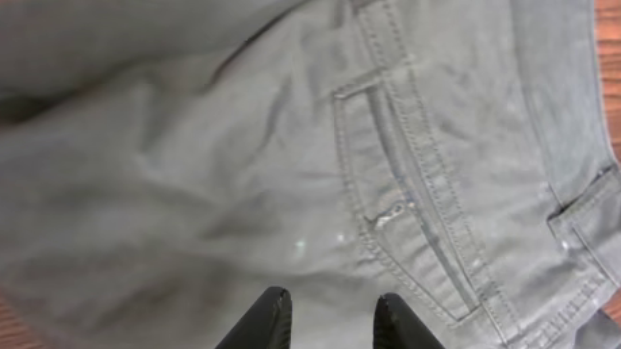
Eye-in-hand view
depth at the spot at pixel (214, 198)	195 mm.
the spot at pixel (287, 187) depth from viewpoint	203 mm.
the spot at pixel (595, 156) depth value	247 mm.
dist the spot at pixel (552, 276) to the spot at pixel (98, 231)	245 mm.
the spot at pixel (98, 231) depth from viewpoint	185 mm.
